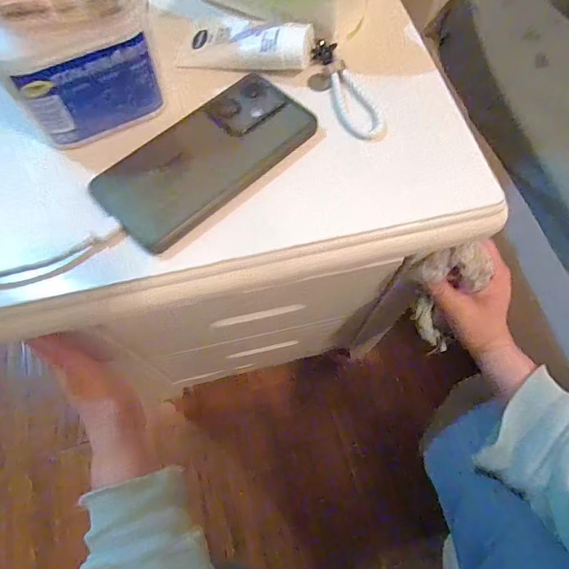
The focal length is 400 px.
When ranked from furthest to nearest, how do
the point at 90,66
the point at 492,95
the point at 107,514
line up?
the point at 492,95, the point at 107,514, the point at 90,66

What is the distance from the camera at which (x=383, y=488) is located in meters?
0.692

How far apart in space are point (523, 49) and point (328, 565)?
2.561 feet

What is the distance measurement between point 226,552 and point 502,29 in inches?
33.26

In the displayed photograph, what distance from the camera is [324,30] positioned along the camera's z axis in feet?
1.122

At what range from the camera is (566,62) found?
0.464m

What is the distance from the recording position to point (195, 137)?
30.6cm

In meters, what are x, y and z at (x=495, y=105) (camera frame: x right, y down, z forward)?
(0.250, -0.211, 0.477)

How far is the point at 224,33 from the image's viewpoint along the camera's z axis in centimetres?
34.9

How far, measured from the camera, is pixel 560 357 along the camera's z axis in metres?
0.489

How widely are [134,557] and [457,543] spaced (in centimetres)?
32.9

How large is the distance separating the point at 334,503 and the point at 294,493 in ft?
0.229

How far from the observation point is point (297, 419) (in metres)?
0.743

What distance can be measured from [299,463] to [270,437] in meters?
0.068

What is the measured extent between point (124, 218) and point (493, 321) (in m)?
0.336

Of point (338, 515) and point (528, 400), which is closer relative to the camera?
point (528, 400)

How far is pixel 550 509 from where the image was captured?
1.143ft

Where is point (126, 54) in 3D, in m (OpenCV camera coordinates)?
(-0.105, -0.154, 0.269)

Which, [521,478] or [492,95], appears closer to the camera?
[521,478]

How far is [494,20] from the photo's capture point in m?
0.496

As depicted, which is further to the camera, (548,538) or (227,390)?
(227,390)

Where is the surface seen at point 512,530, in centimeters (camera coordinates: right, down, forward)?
(21.9, 23.5, 38.7)

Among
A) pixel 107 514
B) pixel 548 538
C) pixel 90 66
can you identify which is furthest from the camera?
pixel 548 538
